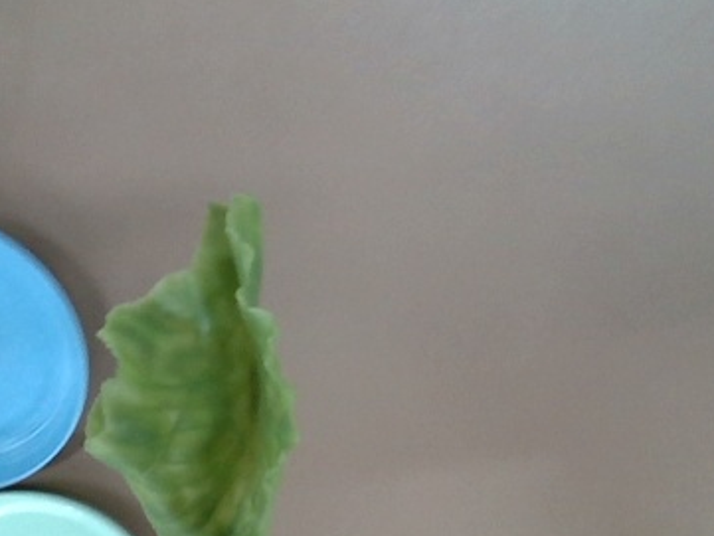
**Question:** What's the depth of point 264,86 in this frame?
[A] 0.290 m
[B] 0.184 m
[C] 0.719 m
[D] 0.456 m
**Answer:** D

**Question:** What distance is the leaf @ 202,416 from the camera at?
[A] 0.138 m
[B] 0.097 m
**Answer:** A

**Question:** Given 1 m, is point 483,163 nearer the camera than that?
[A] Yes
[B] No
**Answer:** A

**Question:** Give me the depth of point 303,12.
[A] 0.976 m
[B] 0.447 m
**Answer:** B

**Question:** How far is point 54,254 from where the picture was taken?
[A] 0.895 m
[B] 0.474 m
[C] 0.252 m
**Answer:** B

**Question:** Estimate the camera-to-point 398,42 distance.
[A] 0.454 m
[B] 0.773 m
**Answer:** A

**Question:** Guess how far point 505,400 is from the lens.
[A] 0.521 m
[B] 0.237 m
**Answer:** A

